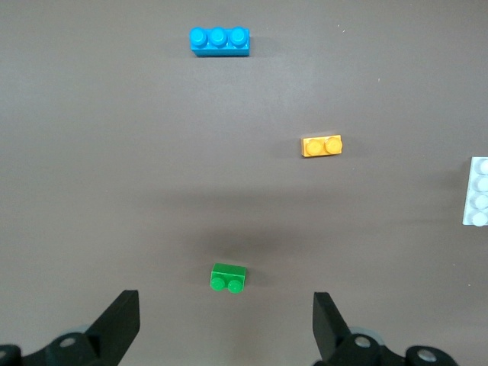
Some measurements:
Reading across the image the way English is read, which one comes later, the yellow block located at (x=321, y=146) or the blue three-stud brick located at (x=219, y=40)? the yellow block
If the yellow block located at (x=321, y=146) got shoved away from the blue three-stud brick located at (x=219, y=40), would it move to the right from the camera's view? yes
